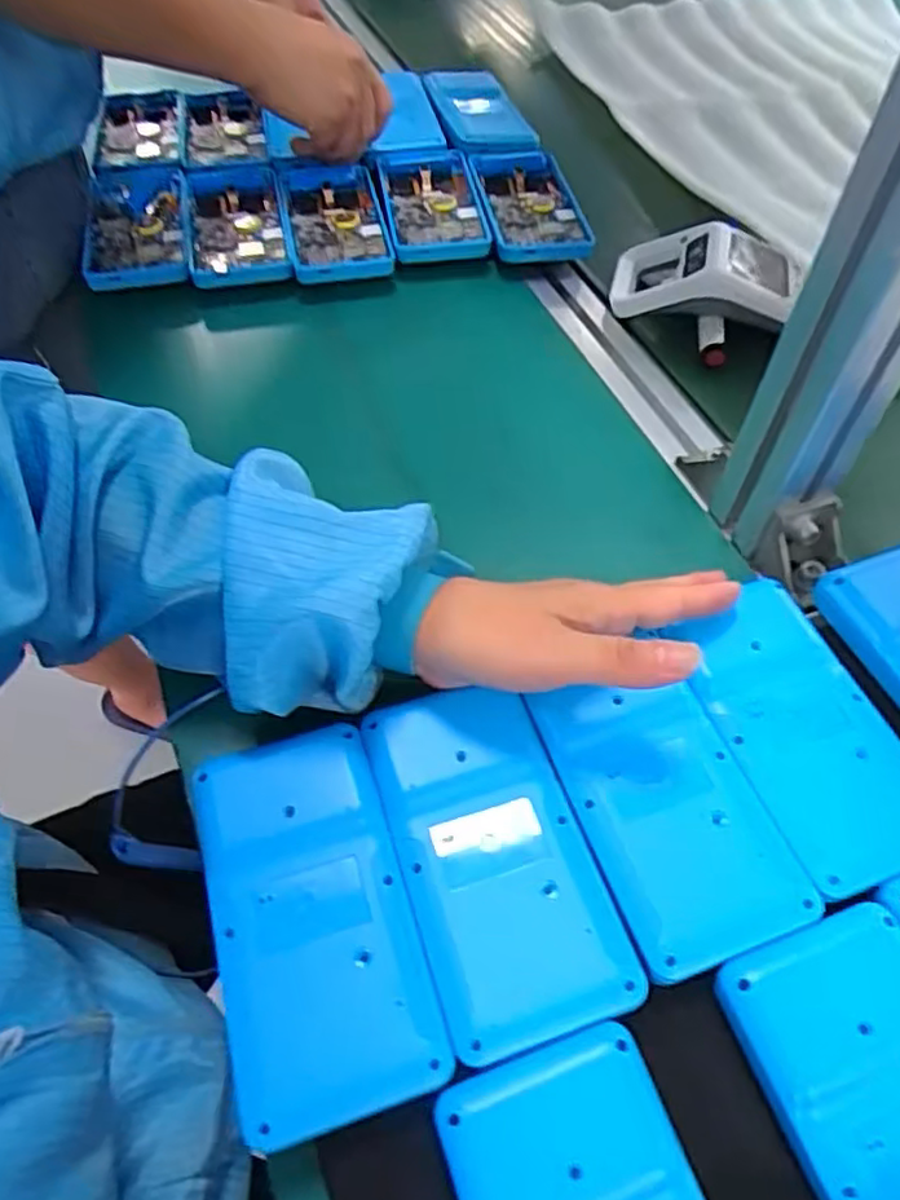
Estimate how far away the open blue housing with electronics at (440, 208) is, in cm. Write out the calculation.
Edge pixels: (376, 161), (489, 255)
Physical size ≈ 11.6 cm
Size in pixels = √((489 - 376)² + (255 - 161)²) = 147 px
Focal length ≈ 790 px
Distance = focal length · physical size / size in pixels = 790 · 11.6 / 147 = 62.3 cm
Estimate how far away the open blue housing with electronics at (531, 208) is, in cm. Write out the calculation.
Edge pixels: (517, 152), (550, 264)
Physical size ≈ 9.2 cm
Size in pixels = √((550 - 517)² + (264 - 152)²) = 117 px
Distance = focal length · physical size / size in pixels = 790 · 9.2 / 117 = 62.1 cm
